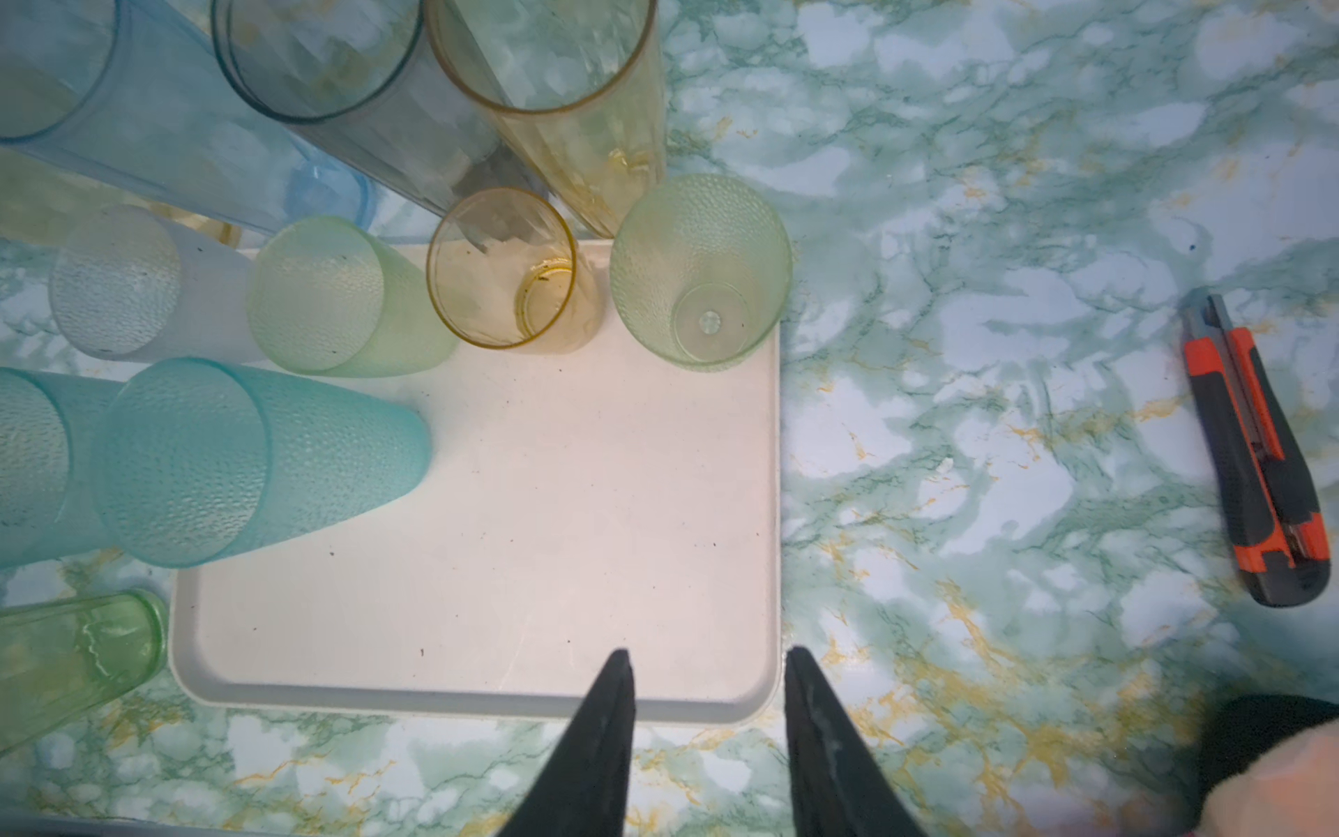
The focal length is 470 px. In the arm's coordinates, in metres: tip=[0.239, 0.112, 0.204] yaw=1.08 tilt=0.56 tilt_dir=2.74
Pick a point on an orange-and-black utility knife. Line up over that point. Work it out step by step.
Orange-and-black utility knife: pixel (1262, 527)
Going straight down, the gripper lands at: (719, 525)
Gap right in the picture ≈ 0.296 m
Gap up in the picture ≈ 0.002 m
Picture right, in the arm's axes = (cos(yaw), sin(yaw)) = (cos(1.08), sin(1.08)) = (0.471, 0.882)
Picture up, in the arm's axes = (-sin(yaw), cos(yaw)) = (-0.882, 0.471)
Move = gap right * picture right + gap up * picture up = 0.296 * (0.471, 0.882) + 0.002 * (-0.882, 0.471) = (0.138, 0.262) m
Goal = tip + move = (0.239, 0.112) + (0.138, 0.262) = (0.377, 0.374) m
Length of the move = sqrt(0.138^2 + 0.262^2) = 0.296 m
Lined up to begin with (within 0.02 m)? 0.296 >= 0.02, so no
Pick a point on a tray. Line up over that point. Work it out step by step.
Tray: pixel (583, 533)
Going straight down, the gripper lands at: (719, 525)
Gap right in the picture ≈ -0.084 m
Gap up in the picture ≈ -0.004 m
Picture right, in the arm's axes = (cos(yaw), sin(yaw)) = (cos(1.08), sin(1.08)) = (0.471, 0.882)
Picture up, in the arm's axes = (-sin(yaw), cos(yaw)) = (-0.882, 0.471)
Move = gap right * picture right + gap up * picture up = -0.084 * (0.471, 0.882) + (-0.004) * (-0.882, 0.471) = (-0.036, -0.076) m
Goal = tip + move = (0.239, 0.112) + (-0.036, -0.076) = (0.203, 0.036) m
Length of the move = sqrt((-0.036)^2 + (-0.076)^2) = 0.084 m
Lined up to begin with (within 0.02 m)? 0.084 >= 0.02, so no
